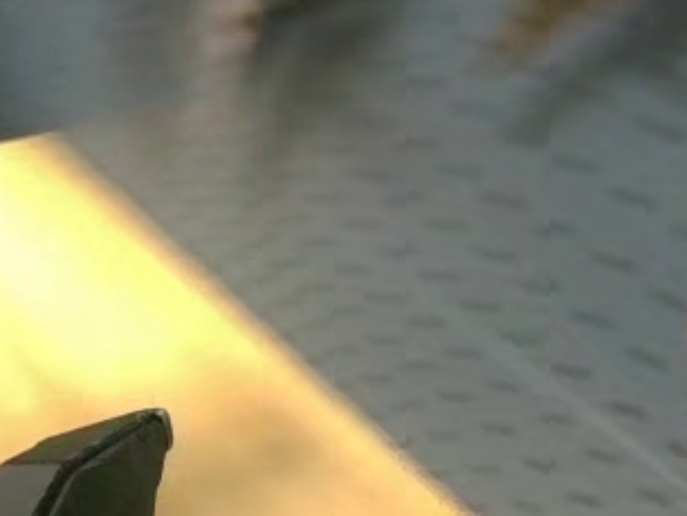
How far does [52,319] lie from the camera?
1.573 ft

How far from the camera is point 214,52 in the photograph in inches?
16.68

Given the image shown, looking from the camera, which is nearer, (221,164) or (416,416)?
(416,416)

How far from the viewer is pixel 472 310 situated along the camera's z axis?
338 mm

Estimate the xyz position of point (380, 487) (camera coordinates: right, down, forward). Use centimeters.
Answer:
(1.8, 10.5, 39.6)

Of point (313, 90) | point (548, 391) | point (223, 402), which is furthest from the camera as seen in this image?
point (223, 402)

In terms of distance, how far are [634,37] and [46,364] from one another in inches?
12.71

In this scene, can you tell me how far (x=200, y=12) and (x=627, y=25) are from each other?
226 mm

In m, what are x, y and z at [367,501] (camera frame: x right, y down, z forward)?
(0.011, 0.109, 0.389)

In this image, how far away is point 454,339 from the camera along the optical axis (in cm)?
35.0

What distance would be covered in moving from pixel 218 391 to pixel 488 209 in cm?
18.8

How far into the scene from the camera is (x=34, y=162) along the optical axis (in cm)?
62.8

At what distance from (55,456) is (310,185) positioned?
0.316 meters

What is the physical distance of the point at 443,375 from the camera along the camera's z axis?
14.26 inches

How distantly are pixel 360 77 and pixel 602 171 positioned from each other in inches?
4.45

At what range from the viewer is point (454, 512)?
0.381 metres

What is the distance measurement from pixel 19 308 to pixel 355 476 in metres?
0.211

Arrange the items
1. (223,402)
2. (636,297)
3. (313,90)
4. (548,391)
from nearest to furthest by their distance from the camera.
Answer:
(636,297) → (548,391) → (313,90) → (223,402)

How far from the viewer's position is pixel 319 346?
428mm

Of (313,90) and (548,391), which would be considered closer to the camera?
(548,391)

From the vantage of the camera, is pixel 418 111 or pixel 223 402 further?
pixel 223 402

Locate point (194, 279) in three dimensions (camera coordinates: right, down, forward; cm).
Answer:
(-8.4, 1.3, 51.7)

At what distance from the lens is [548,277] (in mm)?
303
